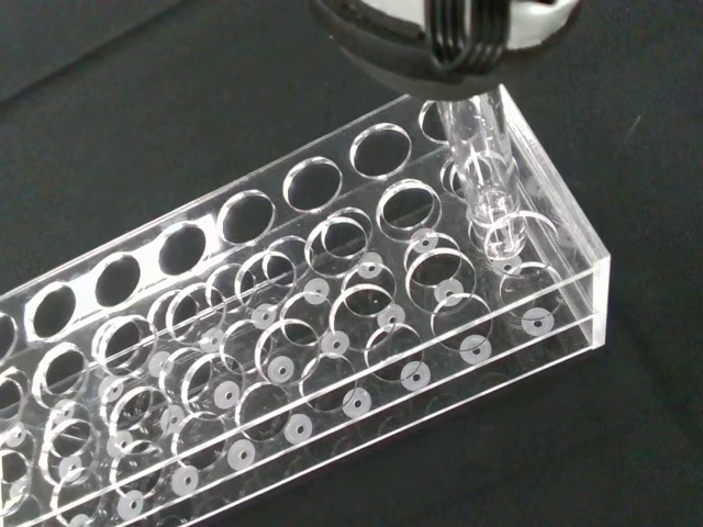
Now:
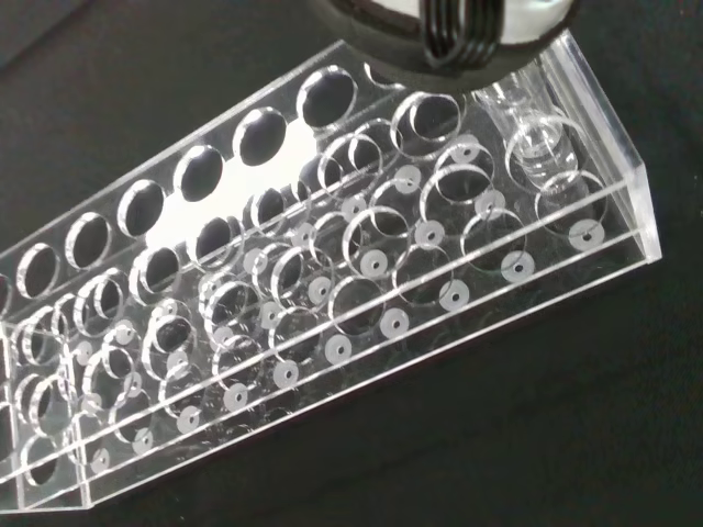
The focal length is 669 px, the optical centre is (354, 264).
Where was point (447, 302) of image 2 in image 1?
[350, 408]
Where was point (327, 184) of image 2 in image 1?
[241, 292]
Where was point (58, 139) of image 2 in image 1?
out of view
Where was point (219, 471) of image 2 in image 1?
out of view
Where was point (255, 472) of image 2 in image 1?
out of view
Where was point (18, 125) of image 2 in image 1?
out of view
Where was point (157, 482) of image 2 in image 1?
out of view
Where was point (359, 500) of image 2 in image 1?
out of view
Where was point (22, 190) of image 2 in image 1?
out of view
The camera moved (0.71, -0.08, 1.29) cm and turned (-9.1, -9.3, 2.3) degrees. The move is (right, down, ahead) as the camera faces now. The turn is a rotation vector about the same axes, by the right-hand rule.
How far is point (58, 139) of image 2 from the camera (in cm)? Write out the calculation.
Same point in image 1: out of view, so can't triangulate
Depth by eye ≈ 36.2 cm
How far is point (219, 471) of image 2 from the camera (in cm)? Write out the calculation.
Same point in image 1: out of view, so can't triangulate
Depth by eye ≈ 26.4 cm
